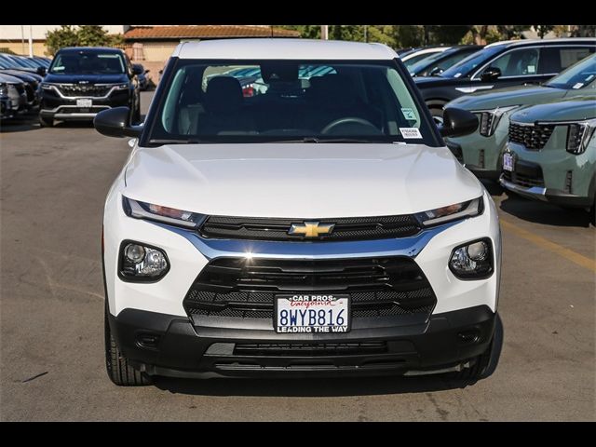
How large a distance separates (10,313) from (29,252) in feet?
6.22

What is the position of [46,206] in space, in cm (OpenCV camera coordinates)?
(-270, -18, 1035)

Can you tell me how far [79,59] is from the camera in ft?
70.8

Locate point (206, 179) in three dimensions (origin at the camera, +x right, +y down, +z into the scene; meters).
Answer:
(-0.43, -0.21, 4.54)

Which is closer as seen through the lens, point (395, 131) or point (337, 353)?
point (337, 353)

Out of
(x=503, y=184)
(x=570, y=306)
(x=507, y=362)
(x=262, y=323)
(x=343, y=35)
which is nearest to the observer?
(x=262, y=323)

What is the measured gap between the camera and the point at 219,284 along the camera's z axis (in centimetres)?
418

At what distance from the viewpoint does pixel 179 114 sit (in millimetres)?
5613

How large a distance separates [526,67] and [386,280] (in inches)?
449

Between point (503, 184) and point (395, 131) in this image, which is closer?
point (395, 131)

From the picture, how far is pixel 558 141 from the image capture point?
904 centimetres

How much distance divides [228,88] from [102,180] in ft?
22.7

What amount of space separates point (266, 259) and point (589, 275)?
396 centimetres

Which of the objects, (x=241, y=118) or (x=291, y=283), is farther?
(x=241, y=118)

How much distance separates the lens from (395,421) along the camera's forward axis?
14.5ft

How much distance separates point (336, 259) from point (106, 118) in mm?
2340

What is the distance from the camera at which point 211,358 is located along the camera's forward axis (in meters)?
4.21

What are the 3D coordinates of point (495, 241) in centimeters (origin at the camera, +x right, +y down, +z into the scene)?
(92, 8, 450)

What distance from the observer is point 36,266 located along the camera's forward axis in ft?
24.7

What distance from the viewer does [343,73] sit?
5977mm

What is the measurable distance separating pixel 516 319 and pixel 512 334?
0.34 metres

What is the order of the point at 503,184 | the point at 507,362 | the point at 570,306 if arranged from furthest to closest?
1. the point at 503,184
2. the point at 570,306
3. the point at 507,362

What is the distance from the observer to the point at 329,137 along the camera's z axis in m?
5.49
